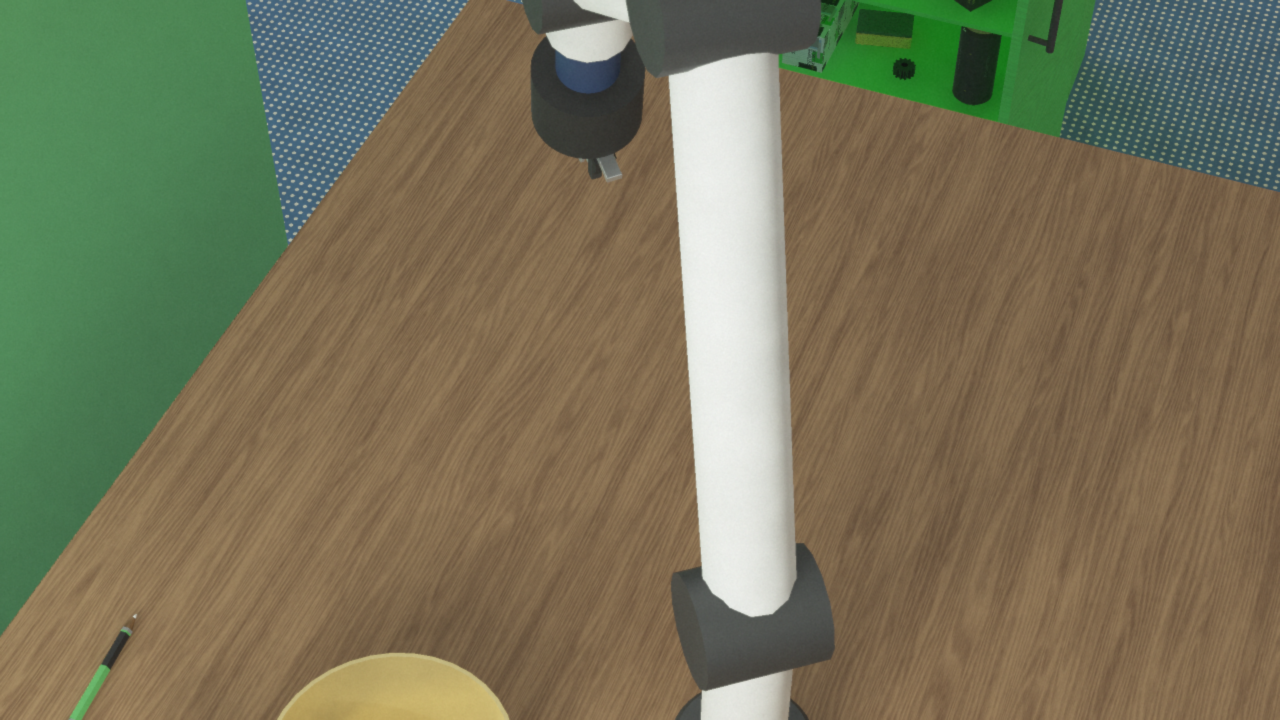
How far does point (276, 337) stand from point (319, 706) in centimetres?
43.5

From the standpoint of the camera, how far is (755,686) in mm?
1361

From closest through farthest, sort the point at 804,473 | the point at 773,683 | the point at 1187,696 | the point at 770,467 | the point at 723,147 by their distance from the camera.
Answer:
the point at 723,147
the point at 770,467
the point at 773,683
the point at 1187,696
the point at 804,473

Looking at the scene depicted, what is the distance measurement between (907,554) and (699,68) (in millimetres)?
629

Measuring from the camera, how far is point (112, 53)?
2.036m

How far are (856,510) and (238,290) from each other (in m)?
1.045

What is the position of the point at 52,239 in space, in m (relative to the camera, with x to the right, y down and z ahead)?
(-0.578, -0.119, 2.026)

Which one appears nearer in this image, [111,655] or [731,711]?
[731,711]

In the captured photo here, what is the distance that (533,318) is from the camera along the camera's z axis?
179.6 cm

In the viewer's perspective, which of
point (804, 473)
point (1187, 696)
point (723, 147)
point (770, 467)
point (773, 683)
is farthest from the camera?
point (804, 473)

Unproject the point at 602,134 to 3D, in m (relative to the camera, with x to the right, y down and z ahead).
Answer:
(-0.027, -0.160, 1.465)

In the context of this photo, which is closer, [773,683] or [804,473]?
[773,683]

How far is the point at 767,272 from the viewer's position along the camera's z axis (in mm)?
1179

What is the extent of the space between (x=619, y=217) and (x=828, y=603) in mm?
645

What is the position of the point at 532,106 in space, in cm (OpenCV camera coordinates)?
(-7.8, -18.3, 148.5)

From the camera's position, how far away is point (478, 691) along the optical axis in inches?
56.37

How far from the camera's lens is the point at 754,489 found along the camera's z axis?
4.127 ft

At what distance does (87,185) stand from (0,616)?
459mm

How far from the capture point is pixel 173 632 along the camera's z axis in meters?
1.570

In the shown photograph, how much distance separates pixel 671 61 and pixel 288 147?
6.787ft

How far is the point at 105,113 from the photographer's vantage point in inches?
80.90

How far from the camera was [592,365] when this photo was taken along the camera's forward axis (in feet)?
5.767

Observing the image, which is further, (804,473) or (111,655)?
(804,473)
